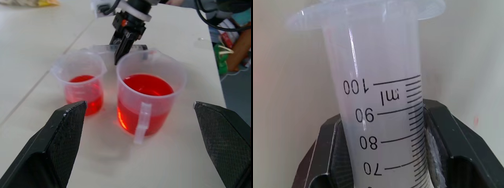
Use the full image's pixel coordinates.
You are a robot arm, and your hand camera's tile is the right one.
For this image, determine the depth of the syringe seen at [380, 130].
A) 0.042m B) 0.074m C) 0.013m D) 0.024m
B
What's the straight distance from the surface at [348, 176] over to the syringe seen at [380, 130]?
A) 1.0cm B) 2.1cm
B
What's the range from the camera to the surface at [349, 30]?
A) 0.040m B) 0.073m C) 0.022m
B
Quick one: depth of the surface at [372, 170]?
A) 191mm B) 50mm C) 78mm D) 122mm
C
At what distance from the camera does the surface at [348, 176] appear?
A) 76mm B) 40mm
A
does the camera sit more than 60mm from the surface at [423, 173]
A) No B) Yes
B
